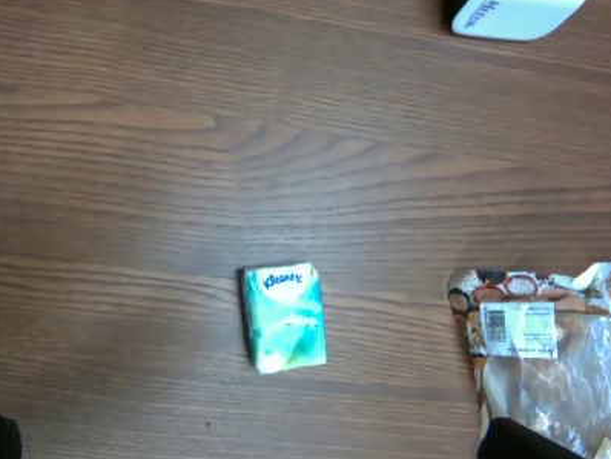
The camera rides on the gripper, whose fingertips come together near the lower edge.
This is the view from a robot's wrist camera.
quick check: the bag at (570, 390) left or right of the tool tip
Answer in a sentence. Relative to the gripper, the bag is on the right.
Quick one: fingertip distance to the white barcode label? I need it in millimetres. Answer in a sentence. The white barcode label sits 374 mm from the gripper's fingertips.
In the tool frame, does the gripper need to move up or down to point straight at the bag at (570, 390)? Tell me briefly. Shift down.
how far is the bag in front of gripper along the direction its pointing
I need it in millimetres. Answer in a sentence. The forward offset of the bag from the gripper's fingertips along the tool axis is 242 mm.
